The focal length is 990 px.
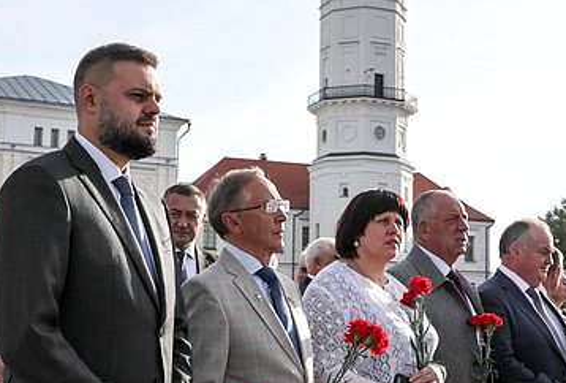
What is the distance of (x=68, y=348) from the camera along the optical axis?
3212mm

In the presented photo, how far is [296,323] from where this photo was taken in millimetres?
4718

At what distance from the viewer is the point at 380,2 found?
77090 mm

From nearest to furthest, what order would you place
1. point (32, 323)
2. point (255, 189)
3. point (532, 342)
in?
point (32, 323) → point (255, 189) → point (532, 342)

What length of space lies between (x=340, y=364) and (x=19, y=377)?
2126mm

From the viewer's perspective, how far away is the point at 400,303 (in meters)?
5.35

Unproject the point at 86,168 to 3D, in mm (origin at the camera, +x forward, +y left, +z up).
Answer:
(3579, 701, 82)

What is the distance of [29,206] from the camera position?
10.9ft

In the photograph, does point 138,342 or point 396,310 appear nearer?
point 138,342

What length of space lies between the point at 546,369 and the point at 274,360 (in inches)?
93.4

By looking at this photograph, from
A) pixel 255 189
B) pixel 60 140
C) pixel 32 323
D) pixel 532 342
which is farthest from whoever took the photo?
pixel 60 140

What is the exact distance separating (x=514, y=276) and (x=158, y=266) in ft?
11.3

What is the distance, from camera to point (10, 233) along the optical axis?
330 centimetres

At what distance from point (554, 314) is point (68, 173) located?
4.06 metres

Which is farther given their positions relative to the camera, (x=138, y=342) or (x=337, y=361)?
(x=337, y=361)

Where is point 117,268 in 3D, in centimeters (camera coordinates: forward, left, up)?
(341, 56, -26)

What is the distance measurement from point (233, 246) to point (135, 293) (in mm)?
1408

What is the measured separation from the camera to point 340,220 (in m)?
5.60

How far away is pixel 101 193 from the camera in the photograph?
11.6 ft

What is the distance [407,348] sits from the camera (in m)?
5.21

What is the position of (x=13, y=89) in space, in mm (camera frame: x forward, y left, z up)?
(75432, 20173, 7653)

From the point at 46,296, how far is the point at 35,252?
0.15 meters

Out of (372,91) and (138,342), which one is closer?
(138,342)
